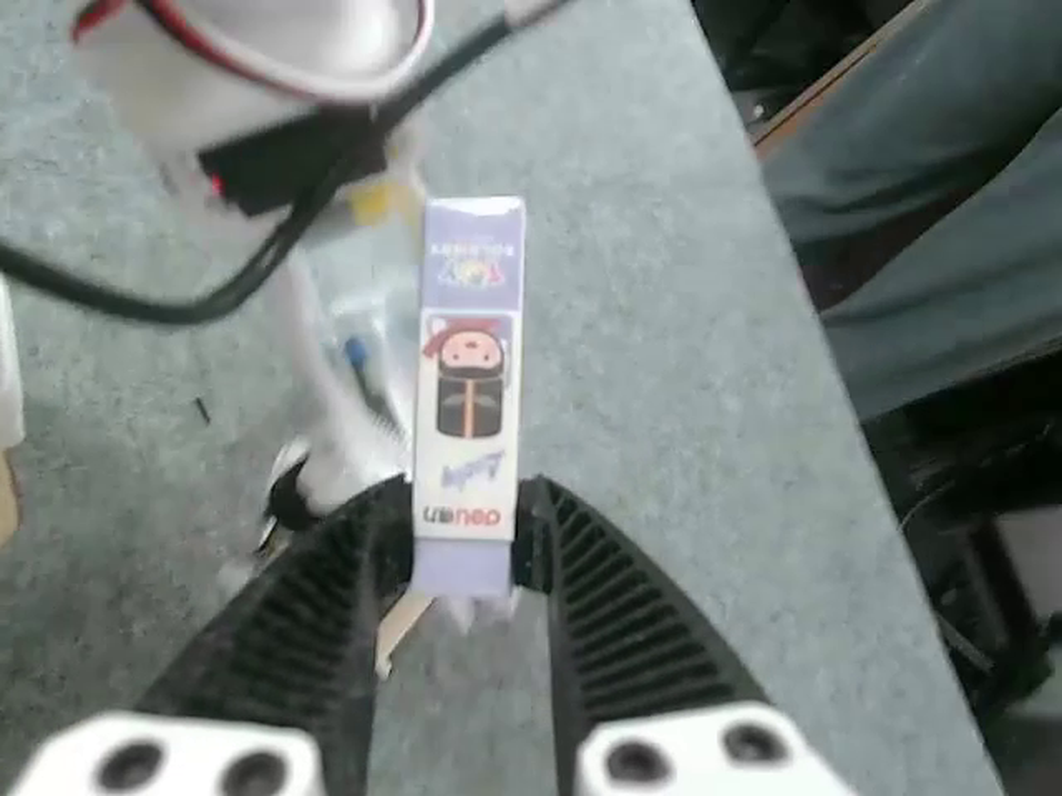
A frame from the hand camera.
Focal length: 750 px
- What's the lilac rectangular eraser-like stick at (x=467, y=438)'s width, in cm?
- I'd estimate 1.7 cm.
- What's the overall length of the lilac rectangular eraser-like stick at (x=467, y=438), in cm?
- About 6.7 cm.
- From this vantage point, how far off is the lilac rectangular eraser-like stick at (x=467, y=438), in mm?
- Roughly 126 mm.
